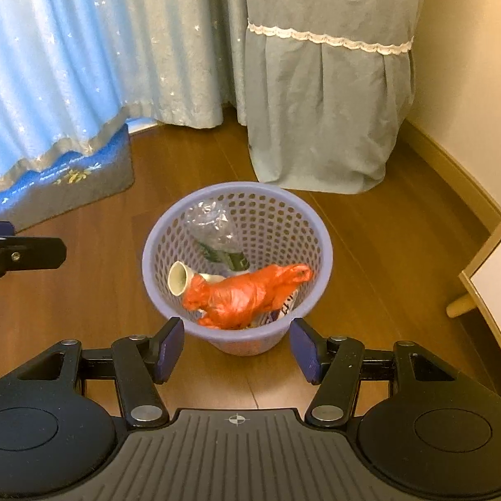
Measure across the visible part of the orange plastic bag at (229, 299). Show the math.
Physical span ≈ 14.9 cm
Edges: (182, 306), (291, 292)
Span in pixels = √((291 − 182)² + (306 − 292)²) = 110 px
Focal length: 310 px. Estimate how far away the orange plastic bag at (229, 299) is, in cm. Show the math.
Distance from the camera = focal length × physical span ÷ span in pixels = 310 × 14.9 ÷ 110 = 42.0 cm
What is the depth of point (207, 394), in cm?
47.6
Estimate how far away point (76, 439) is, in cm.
4.3
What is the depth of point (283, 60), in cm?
47.3
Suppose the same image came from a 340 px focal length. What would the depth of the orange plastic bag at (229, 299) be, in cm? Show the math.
Distance from the camera = focal length × physical span ÷ span in pixels = 340 × 14.9 ÷ 110 = 46.1 cm
